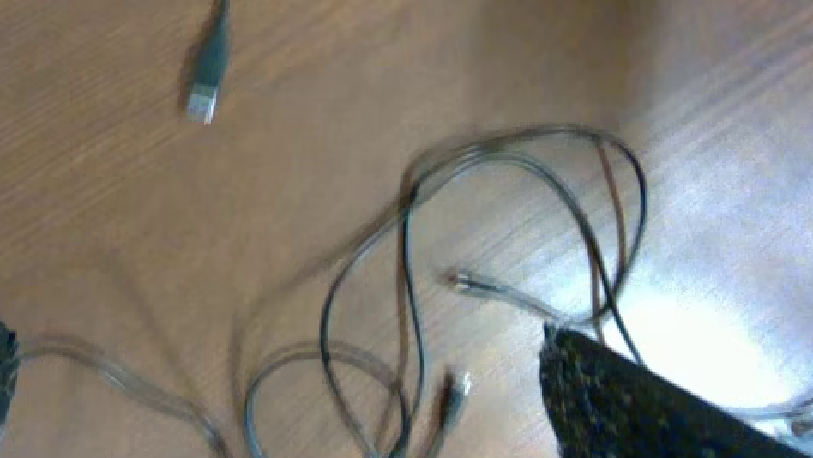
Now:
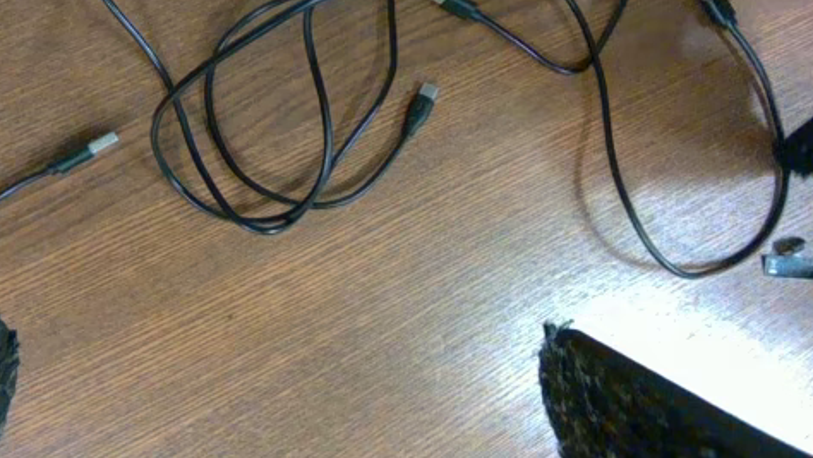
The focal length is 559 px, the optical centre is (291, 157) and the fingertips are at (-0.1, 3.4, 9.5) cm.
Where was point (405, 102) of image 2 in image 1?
[439, 396]
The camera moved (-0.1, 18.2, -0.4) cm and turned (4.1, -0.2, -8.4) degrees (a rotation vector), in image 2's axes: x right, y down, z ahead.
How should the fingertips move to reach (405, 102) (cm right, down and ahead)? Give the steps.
In image 1: (439, 396)
Lens distortion: small
Corrected for the turn = (439, 396) rotated by (-4.1, 0.2, 8.4) degrees = (406, 465)
Disparity in y = 465 - 102 = 363 px
Pixels from centre = 465 - 157 = 308 px
Depth = (focal length · move down - pixels from centre · move ahead) / disparity = (559 · 18.2 - 308 · (-0.4)) / 363 = (10173.8 - (-123.2)) / 363 = 10297 / 363 = 28.4 cm
Right of the camera = (x - centre x) · depth / focal length = (405 - 291) · 28.4 / 559 = 5.8 cm
Down from the camera = (y - centre y) · depth / focal length = (102 - 157) · 28.4 / 559 = -2.8 cm
From the fingertips = (right, down, depth) - fingertips = (5.8, -2.8, 28.4) - (-0.1, 3.4, 9.5) = (5.9, -6.2, 18.9) cm
Between the fingers? no
